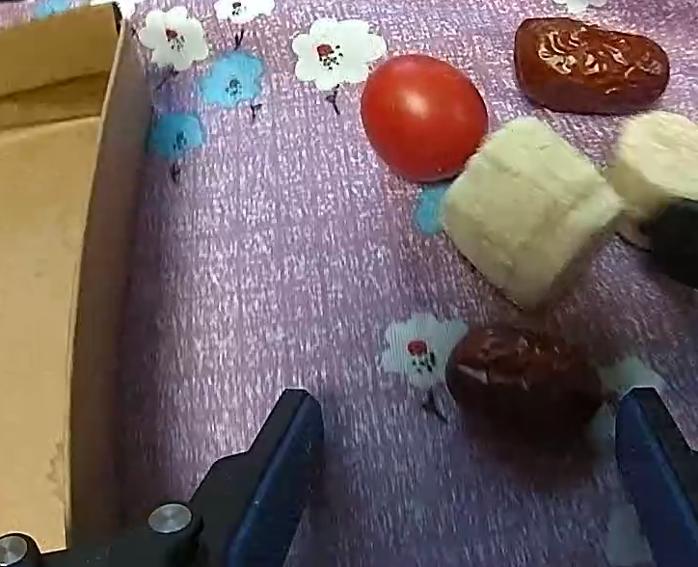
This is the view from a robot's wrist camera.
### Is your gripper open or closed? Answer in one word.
Open

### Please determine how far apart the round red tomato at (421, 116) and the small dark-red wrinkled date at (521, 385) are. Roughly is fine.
6 centimetres.

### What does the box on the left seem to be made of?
Brown cardboard

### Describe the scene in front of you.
I see a purple tablecloth with white and blue flowers, and part of an open brown box on the left. On the cloth are a shiny red tomato, two dark red wrinkled dates and some pale, whitish chunks. My gripper's dark fingers reach in from the bottom, near one of the dates.

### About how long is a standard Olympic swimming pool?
50 metres

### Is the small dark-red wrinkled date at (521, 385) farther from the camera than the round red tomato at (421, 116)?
No.

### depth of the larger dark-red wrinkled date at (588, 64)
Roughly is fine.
14 centimetres.

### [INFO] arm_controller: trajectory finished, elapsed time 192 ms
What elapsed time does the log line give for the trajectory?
The log line gives an elapsed time of 192 ms.

